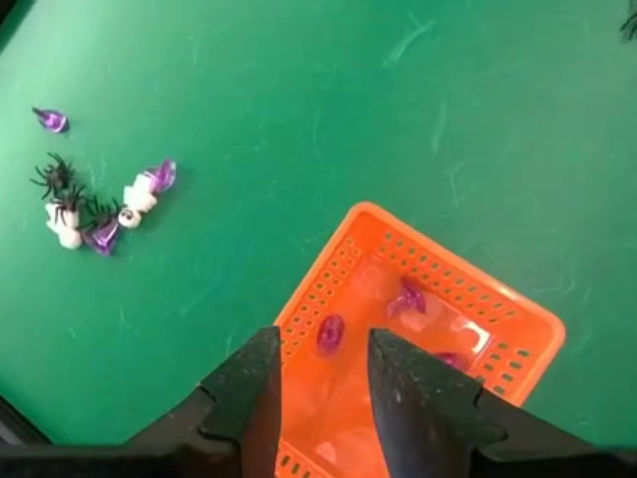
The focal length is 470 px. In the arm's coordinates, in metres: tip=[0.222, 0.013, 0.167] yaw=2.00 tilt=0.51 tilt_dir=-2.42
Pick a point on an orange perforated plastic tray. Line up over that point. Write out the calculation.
Orange perforated plastic tray: at (479, 321)
Going straight down, the gripper lands at: (347, 337)
Offset right in the picture ≈ 0.073 m
Offset up in the picture ≈ 0.008 m
Picture right, in the arm's axes = (cos(yaw), sin(yaw)) = (cos(2.00), sin(2.00)) = (-0.416, 0.909)
Picture up, in the arm's axes = (-sin(yaw), cos(yaw)) = (-0.909, -0.416)
Move = offset right × picture right + offset up × picture up = 0.073 × (-0.416, 0.909) + 0.008 × (-0.909, -0.416) = (-0.038, 0.063) m
New position = tip + move = (0.222, 0.013) + (-0.038, 0.063) = (0.184, 0.076) m
Length of the move = √((-0.038)² + 0.063²) = 0.074 m
Lined up already (within 0.02 m)? 0.074 ≥ 0.02, so no
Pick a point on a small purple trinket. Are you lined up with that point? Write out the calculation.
Small purple trinket: at (54, 121)
Going straight down, the gripper lands at: (347, 337)
Offset right in the picture ≈ -0.204 m
Offset up in the picture ≈ 0.153 m
Picture right, in the arm's axes = (cos(yaw), sin(yaw)) = (cos(2.00), sin(2.00)) = (-0.416, 0.909)
Picture up, in the arm's axes = (-sin(yaw), cos(yaw)) = (-0.909, -0.416)
Move = offset right × picture right + offset up × picture up = -0.204 × (-0.416, 0.909) + 0.153 × (-0.909, -0.416) = (-0.054, -0.249) m
New position = tip + move = (0.222, 0.013) + (-0.054, -0.249) = (0.168, -0.236) m
Length of the move = √((-0.054)² + (-0.249)²) = 0.255 m
Lined up (within 0.02 m)? 0.255 ≥ 0.02, so no
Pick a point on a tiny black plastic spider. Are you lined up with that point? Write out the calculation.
Tiny black plastic spider: at (54, 180)
Going straight down, the gripper lands at: (347, 337)
Offset right in the picture ≈ -0.202 m
Offset up in the picture ≈ 0.109 m
Picture right, in the arm's axes = (cos(yaw), sin(yaw)) = (cos(2.00), sin(2.00)) = (-0.416, 0.909)
Picture up, in the arm's axes = (-sin(yaw), cos(yaw)) = (-0.909, -0.416)
Move = offset right × picture right + offset up × picture up = -0.202 × (-0.416, 0.909) + 0.109 × (-0.909, -0.416) = (-0.015, -0.229) m
New position = tip + move = (0.222, 0.013) + (-0.015, -0.229) = (0.207, -0.216) m
Length of the move = √((-0.015)² + (-0.229)²) = 0.229 m
Lined up (within 0.02 m)? 0.229 ≥ 0.02, so no
